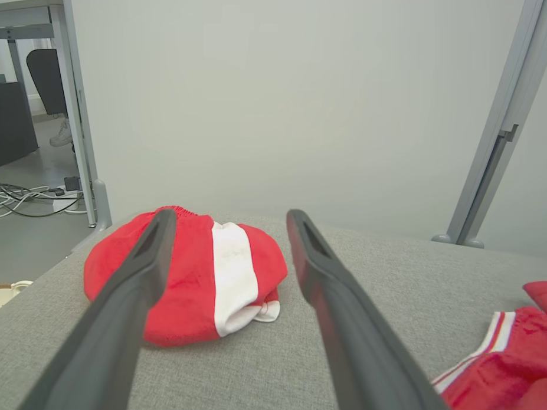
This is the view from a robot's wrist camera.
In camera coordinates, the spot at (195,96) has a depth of 68cm.
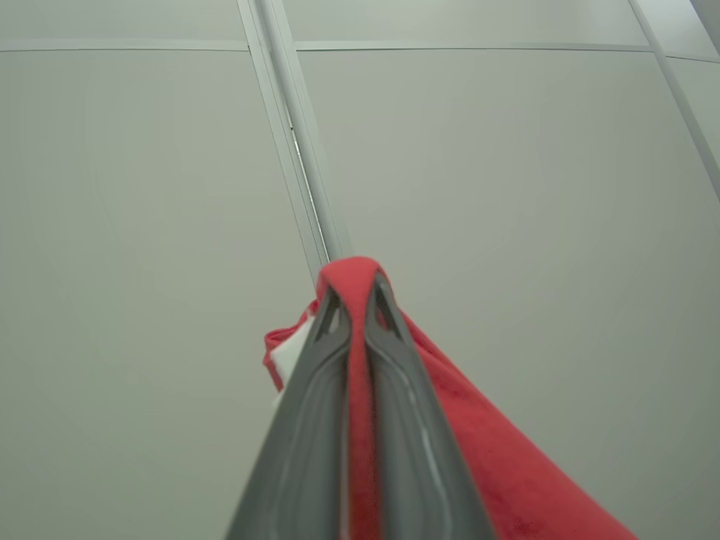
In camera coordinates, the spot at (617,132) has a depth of 78cm.
